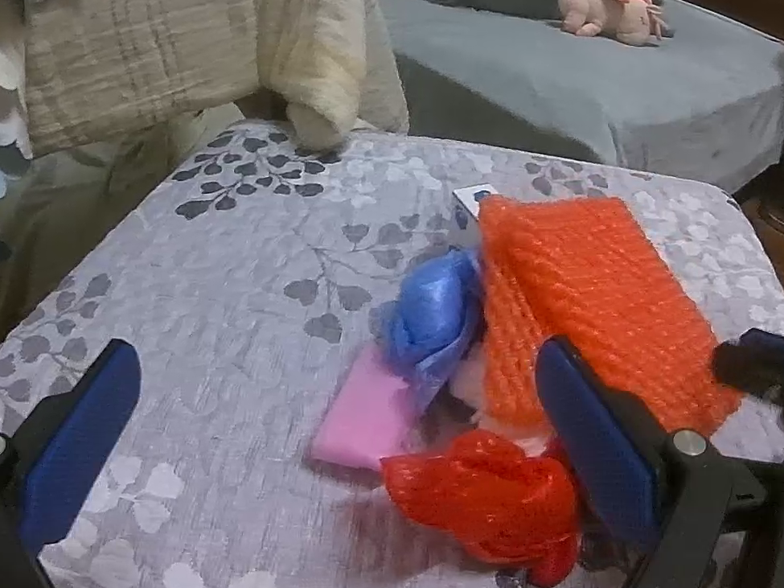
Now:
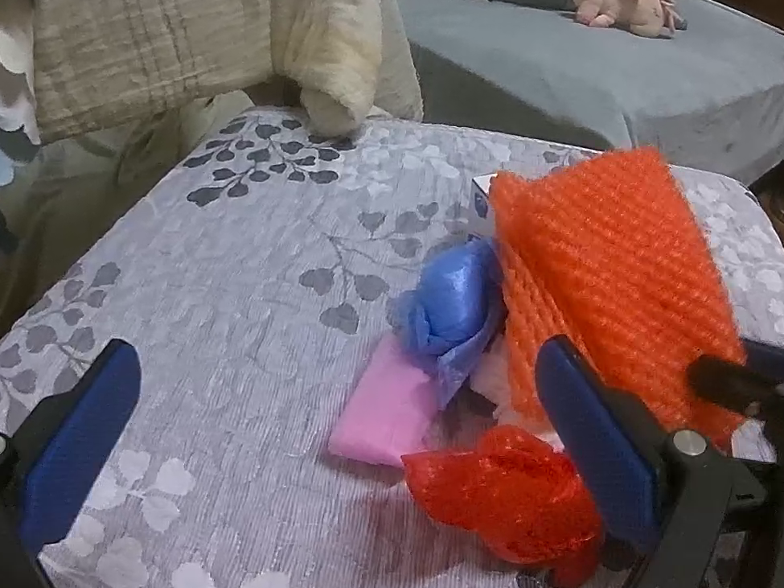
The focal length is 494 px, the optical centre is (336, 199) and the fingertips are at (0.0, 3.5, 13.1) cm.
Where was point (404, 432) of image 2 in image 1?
[384, 437]
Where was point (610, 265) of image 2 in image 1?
[590, 277]
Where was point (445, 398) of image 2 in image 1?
[423, 404]
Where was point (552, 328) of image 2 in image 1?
[529, 338]
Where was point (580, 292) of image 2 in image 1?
[560, 302]
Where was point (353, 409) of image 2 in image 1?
[335, 415]
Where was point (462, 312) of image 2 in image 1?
[440, 321]
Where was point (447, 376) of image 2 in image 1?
[424, 383]
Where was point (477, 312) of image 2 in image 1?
[454, 321]
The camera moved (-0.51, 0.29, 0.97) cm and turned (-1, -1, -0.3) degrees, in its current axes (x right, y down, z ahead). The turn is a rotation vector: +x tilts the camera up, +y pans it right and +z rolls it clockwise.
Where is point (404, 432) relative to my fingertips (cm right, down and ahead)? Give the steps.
Match in image 1: (384, 437)
Lens distortion: too large to triangulate
Depth by eye ≈ 19.9 cm
Right of the camera ≈ 3.0 cm
Down from the camera ≈ 10.3 cm
From the fingertips = (right, down, depth) - fingertips = (3.0, 10.3, 19.9) - (0.0, 3.5, 13.1) = (3.0, 6.8, 6.8) cm
Between the fingers? no
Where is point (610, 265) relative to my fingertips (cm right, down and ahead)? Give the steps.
Match in image 1: (590, 277)
Lens distortion: too large to triangulate
Depth by eye ≈ 18.8 cm
Right of the camera ≈ 11.8 cm
Down from the camera ≈ 2.9 cm
From the fingertips = (right, down, depth) - fingertips = (11.8, 2.9, 18.8) - (0.0, 3.5, 13.1) = (11.8, -0.6, 5.7) cm
Between the fingers? no
